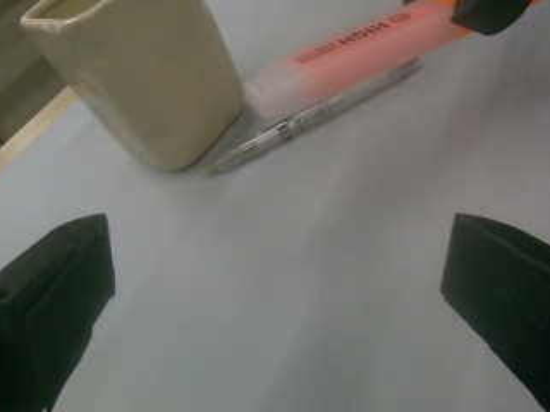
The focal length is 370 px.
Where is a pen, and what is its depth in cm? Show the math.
Pixel: (301, 122)
Opposite edges: (204, 171), (418, 62)
Size in the image = sqrt((418 - 204)^2 + (171 - 62)^2) = 240 px
True size: about 14.7 cm
Distance from the camera = focal length * true size / size in the image = 370 * 14.7 / 240 = 22.7 cm
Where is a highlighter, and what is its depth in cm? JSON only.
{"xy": [298, 81], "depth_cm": 13.4}
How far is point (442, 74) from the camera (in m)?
0.217
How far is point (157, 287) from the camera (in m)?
0.199
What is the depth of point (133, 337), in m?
0.186
